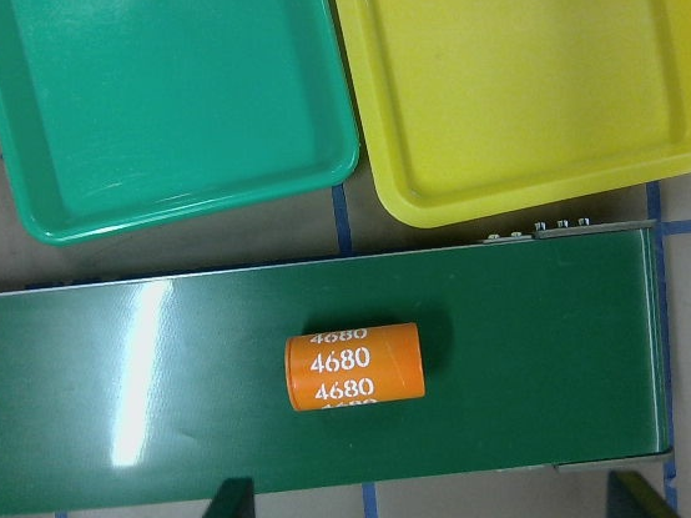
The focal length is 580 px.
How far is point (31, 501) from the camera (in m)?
0.39
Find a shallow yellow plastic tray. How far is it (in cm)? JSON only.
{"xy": [513, 94], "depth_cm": 43.2}
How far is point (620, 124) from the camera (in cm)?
43.2
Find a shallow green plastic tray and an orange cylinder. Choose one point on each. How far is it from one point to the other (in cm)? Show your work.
Shallow green plastic tray: pixel (159, 100), depth ≈ 43.2 cm
Orange cylinder: pixel (358, 366), depth ≈ 34.5 cm
Gap in the image plane ≈ 24.0 cm
Depth gap = 43.2 - 34.5 = 8.7 cm
Total distance = sqrt(gap in the image plane^2 + depth gap^2) = sqrt(24.0^2 + 8.7^2) = 25.5 cm
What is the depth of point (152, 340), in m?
0.38
